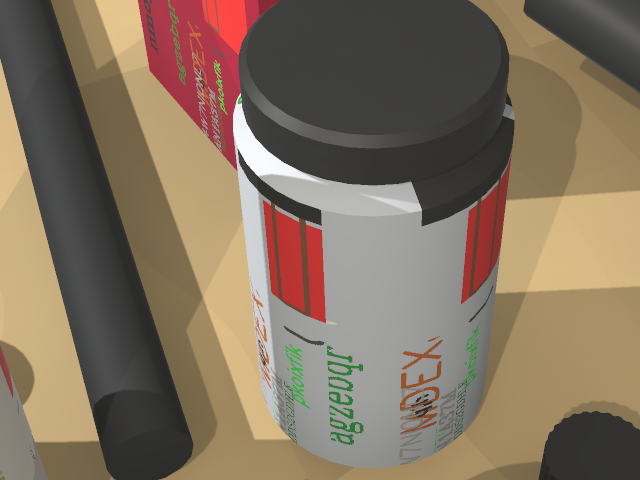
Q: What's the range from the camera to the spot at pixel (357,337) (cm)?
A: 30.4 cm
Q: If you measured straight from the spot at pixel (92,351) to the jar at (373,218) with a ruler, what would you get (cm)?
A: 12.2 cm
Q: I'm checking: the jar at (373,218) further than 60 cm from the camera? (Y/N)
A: N
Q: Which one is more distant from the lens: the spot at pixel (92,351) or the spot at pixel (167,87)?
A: the spot at pixel (167,87)
